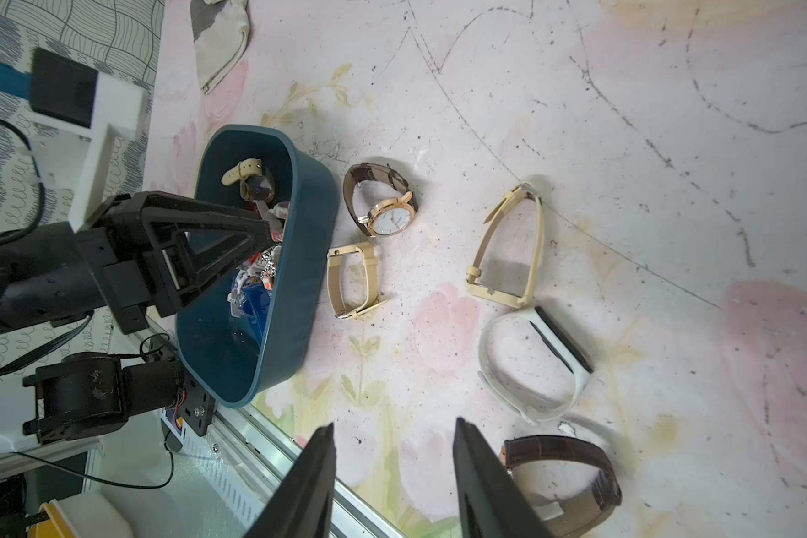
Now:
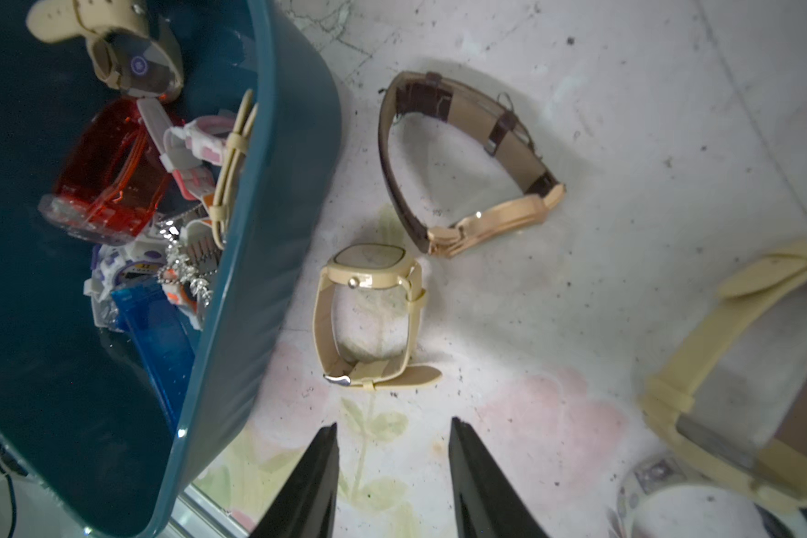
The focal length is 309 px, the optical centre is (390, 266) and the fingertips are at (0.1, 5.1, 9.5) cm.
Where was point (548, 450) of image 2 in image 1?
[448, 334]
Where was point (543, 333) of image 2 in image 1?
[433, 268]
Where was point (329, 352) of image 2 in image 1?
[339, 305]
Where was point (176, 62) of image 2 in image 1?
[271, 184]
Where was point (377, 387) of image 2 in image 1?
[359, 314]
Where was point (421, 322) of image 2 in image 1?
[379, 277]
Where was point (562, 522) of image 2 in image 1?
[464, 379]
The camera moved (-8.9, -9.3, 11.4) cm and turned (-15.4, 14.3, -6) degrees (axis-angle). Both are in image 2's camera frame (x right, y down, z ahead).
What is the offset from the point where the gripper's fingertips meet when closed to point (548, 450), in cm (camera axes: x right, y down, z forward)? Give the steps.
Match in image 1: (448, 334)
Lens distortion: small
Without the rotation = (448, 334) rotated by (15.4, -14.3, 6) degrees = (367, 251)
Parallax in y = 251 - 450 = -199 px
Pixels from centre = 251 - 266 = -15 px
Depth = (focal length * move down - pixels from centre * move ahead) / parallax = (309 * (-9.3) - (-15) * 11.4) / (-199) = (-2873.7 - (-171)) / (-199) = -2702.7 / (-199) = 13.6 cm
Right of the camera ≈ 7.0 cm
Down from the camera ≈ 7.6 cm
From the fingertips = (right, down, depth) - fingertips = (7.0, 7.6, 13.6) - (0.1, 5.1, 9.5) = (6.9, 2.5, 4.1) cm
Between the fingers? no
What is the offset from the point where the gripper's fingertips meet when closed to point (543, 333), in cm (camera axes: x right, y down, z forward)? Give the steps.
Match in image 1: (433, 268)
Lens distortion: small
Without the rotation = (433, 268) rotated by (15.4, -14.3, 6) degrees = (359, 183)
Parallax in x = 359 - 543 = -184 px
Pixels from centre = 359 - 390 = -31 px
Depth = (focal length * move right - pixels from centre * move ahead) / parallax = (309 * (-8.9) - (-31) * 11.4) / (-184) = (-2750.1 - (-353.4)) / (-184) = -2396.7 / (-184) = 13.0 cm
Right of the camera ≈ 6.4 cm
Down from the camera ≈ 2.6 cm
From the fingertips = (right, down, depth) - fingertips = (6.4, 2.6, 13.0) - (0.1, 5.1, 9.5) = (6.3, -2.5, 3.5) cm
Between the fingers? no
